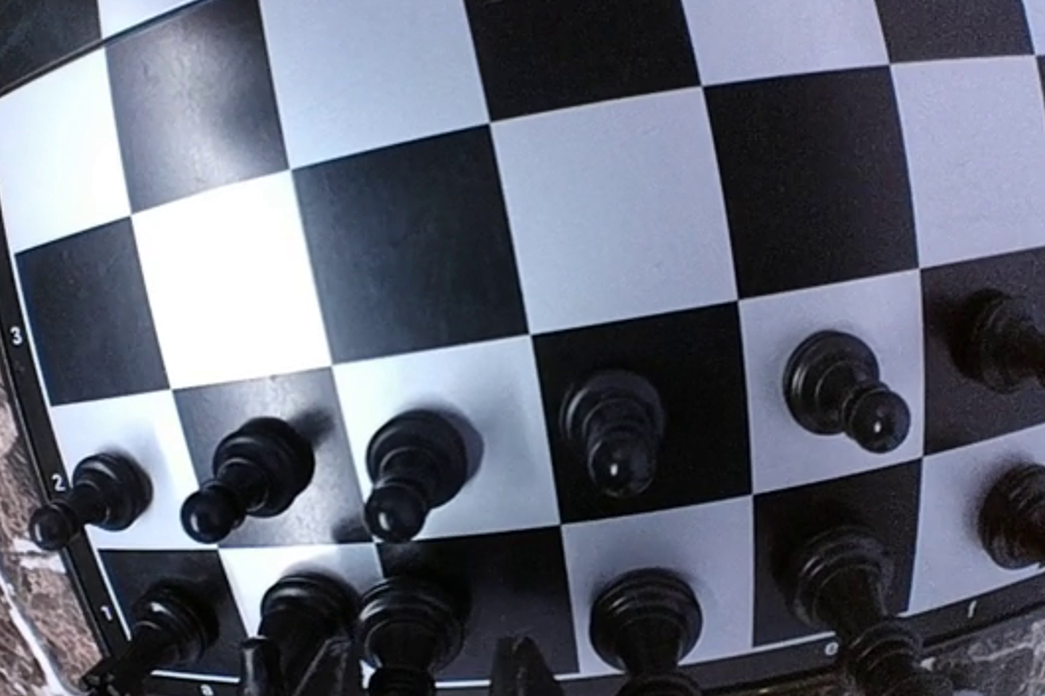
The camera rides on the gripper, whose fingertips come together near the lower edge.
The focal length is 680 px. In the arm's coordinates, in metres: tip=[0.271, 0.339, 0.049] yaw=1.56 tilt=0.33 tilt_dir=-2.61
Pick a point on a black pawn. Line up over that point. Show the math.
Black pawn: at (261, 462)
Where the gripper would land: (428, 668)
Offset right in the picture ≈ -0.029 m
Offset up in the picture ≈ 0.028 m
Picture right, in the arm's axes = (cos(yaw), sin(yaw)) = (cos(1.56), sin(1.56)) = (0.011, 1.000)
Picture up, in the arm's axes = (-sin(yaw), cos(yaw)) = (-1.000, 0.011)
Move = offset right × picture right + offset up × picture up = -0.029 × (0.011, 1.000) + 0.028 × (-1.000, 0.011) = (-0.028, -0.029) m
New position = tip + move = (0.271, 0.339) + (-0.028, -0.029) = (0.243, 0.310) m
Distance to move = √((-0.028)² + (-0.029)²) = 0.040 m
Lined up already (within 0.02 m)? 0.040 ≥ 0.02, so no
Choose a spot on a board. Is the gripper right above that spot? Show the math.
Board: at (353, 137)
Where the gripper would land: (428, 668)
Offset right in the picture ≈ -0.014 m
Offset up in the picture ≈ 0.078 m
Picture right, in the arm's axes = (cos(yaw), sin(yaw)) = (cos(1.56), sin(1.56)) = (0.011, 1.000)
Picture up, in the arm's axes = (-sin(yaw), cos(yaw)) = (-1.000, 0.011)
Move = offset right × picture right + offset up × picture up = -0.014 × (0.011, 1.000) + 0.078 × (-1.000, 0.011) = (-0.078, -0.013) m
New position = tip + move = (0.271, 0.339) + (-0.078, -0.013) = (0.193, 0.326) m
Distance to move = √((-0.078)² + (-0.013)²) = 0.079 m
Lined up (within 0.02 m)? 0.079 ≥ 0.02, so no
